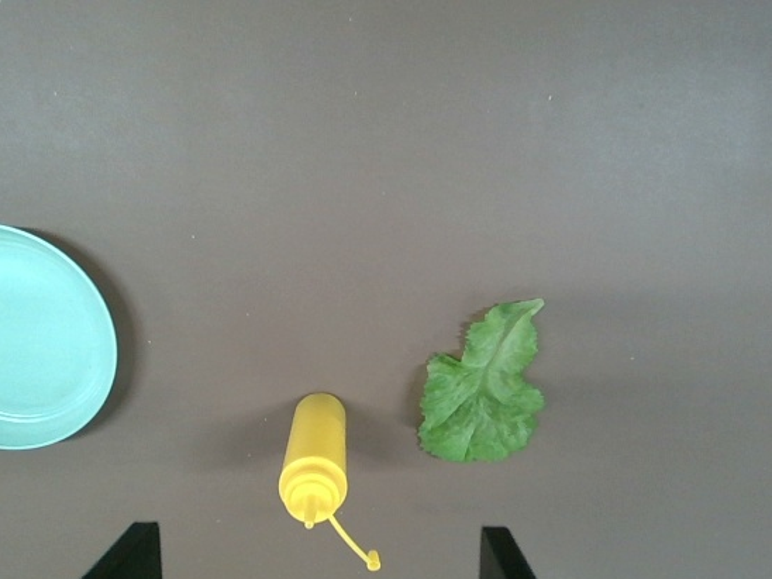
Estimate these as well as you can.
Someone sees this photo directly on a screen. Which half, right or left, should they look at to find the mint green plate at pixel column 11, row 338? Left.
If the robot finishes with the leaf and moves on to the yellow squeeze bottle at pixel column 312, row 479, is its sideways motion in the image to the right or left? Left.
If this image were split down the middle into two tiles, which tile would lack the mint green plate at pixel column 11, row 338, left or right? Right.
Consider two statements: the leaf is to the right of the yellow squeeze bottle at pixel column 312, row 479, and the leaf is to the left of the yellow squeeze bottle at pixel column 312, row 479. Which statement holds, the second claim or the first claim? The first claim.
